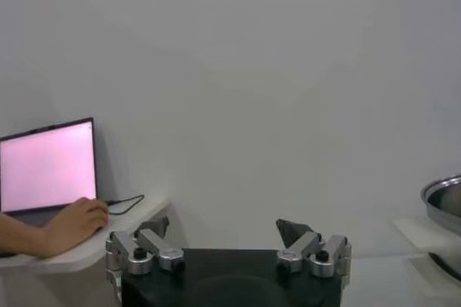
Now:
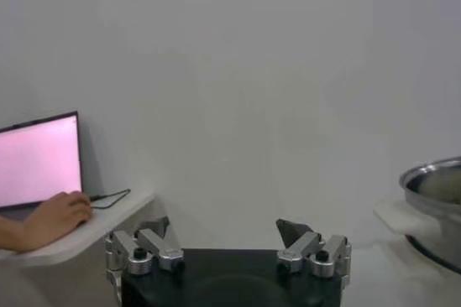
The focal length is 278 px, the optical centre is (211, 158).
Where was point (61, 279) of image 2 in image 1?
[75, 282]
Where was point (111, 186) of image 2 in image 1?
[125, 191]
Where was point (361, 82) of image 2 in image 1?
[378, 91]
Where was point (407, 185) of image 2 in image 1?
[429, 200]
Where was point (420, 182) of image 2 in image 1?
[441, 197]
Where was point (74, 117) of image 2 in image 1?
[89, 123]
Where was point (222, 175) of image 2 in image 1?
[236, 183]
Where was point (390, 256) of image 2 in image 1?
[412, 272]
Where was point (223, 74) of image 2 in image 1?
[238, 81]
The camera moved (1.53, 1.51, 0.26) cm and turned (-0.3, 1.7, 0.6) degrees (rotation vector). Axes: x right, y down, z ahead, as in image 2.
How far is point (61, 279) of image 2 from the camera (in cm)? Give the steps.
Same point in image 1: (75, 282)
Lens distortion: small
With the camera's turn undone = (75, 282) rotated by (0.3, -1.7, -0.6) degrees = (66, 284)
Shift in x = 66 - 61 = 5 px, too small to triangulate
Estimated depth ≈ 87.4 cm
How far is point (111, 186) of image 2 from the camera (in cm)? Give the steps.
Same point in image 1: (125, 191)
Lens distortion: small
With the camera's turn undone = (125, 191) rotated by (0.3, -1.7, -0.6) degrees = (116, 191)
Shift in x = 116 - 111 = 5 px, too small to triangulate
Estimated depth ≈ 79.4 cm
